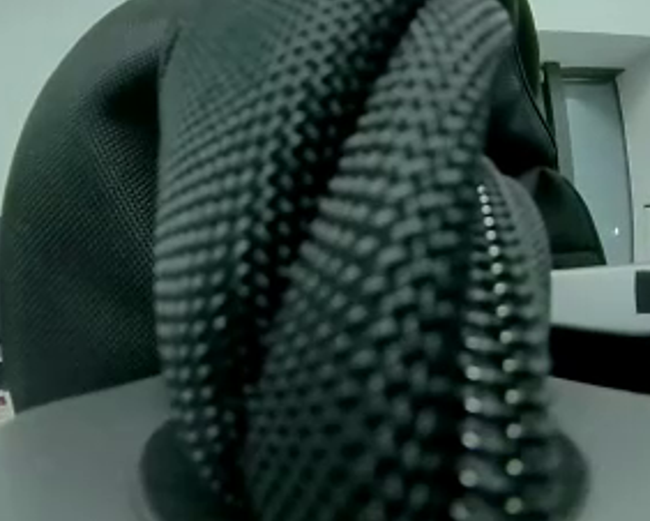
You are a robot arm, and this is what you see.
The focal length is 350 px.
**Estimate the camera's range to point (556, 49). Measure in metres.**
0.930 metres

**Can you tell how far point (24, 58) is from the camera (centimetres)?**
120.3 centimetres

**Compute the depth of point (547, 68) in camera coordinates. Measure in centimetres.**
103.1 centimetres

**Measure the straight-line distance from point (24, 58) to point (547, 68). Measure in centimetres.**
236.1 centimetres

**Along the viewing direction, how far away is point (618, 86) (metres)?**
1.070 metres

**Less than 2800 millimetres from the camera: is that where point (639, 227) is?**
yep

